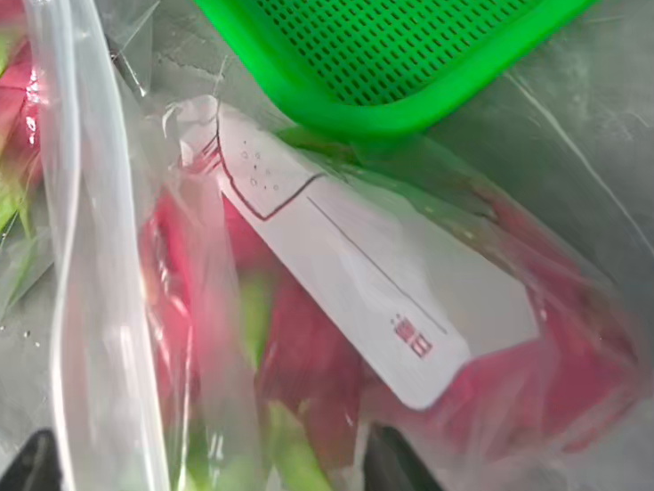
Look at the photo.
camera to point (360, 452) distance pls Answer: ~0.243 meters.
When you look at this photo, can you tell me which of the two, point (585, 450) or point (233, 219), is positioned farther away from the camera that took it? Answer: Point (585, 450).
Next, the distance between point (638, 306) and point (360, 452). Answer: ~0.191 meters.
Say which is more distant from the camera: point (12, 390) or point (208, 193). Answer: Point (12, 390).
Need to know how much deeper point (217, 88) is than point (638, 306). Answer: ~0.071 meters.
For the log: distance between point (208, 193) and point (12, 390)? Answer: ~0.250 meters.
